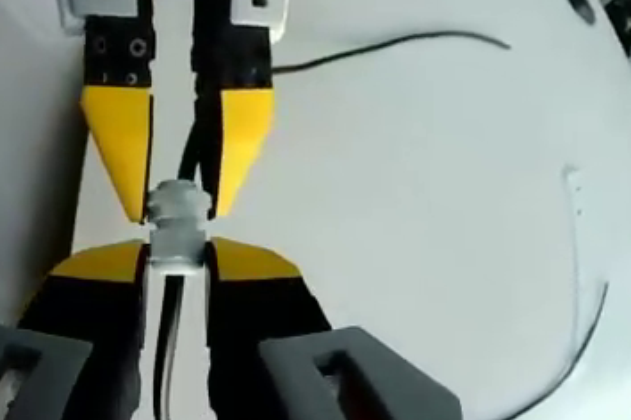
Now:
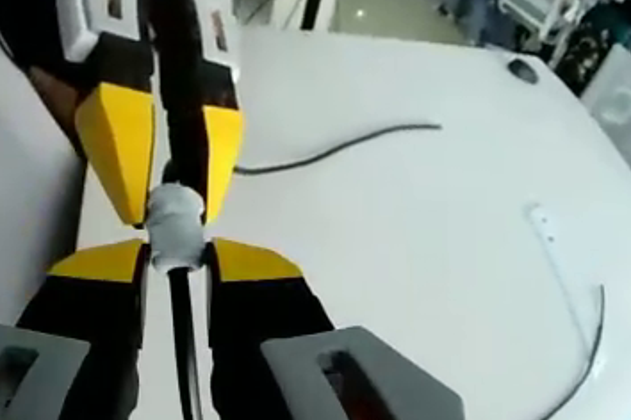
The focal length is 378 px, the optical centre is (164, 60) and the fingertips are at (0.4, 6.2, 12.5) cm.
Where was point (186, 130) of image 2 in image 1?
[206, 109]
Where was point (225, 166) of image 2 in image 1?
[242, 161]
